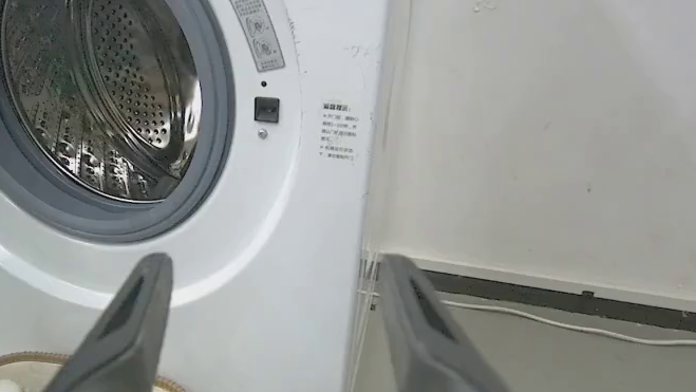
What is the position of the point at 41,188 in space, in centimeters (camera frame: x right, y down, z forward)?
(-35.7, -1.1, 56.0)

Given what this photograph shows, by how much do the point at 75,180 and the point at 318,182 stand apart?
1.187ft

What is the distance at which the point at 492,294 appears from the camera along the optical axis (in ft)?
3.494

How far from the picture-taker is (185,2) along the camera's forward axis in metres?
0.431

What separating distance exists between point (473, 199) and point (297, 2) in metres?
0.674

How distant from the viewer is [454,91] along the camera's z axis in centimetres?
94.0

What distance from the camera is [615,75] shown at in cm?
89.7

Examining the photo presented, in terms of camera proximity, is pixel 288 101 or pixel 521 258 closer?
pixel 288 101

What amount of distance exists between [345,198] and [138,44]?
1.635 feet

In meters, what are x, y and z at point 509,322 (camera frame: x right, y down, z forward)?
(0.300, 0.239, 1.015)

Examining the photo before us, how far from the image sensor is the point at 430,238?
3.435ft

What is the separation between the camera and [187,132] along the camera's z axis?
0.850 meters

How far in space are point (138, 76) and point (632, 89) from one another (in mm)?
776

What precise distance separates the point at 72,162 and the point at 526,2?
724 millimetres

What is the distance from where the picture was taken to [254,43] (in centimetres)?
43.9

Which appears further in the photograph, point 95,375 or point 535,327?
point 535,327

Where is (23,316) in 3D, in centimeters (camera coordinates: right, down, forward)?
(-40.6, 15.0, 58.6)

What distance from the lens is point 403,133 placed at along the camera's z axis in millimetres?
976

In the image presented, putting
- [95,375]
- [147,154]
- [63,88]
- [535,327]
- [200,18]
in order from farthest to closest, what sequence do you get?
[535,327], [147,154], [63,88], [200,18], [95,375]

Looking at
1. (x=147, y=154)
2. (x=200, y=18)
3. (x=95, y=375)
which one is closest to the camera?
(x=95, y=375)

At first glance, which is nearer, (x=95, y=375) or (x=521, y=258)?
(x=95, y=375)

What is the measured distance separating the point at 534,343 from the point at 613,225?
0.248m

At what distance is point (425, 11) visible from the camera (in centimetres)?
89.7
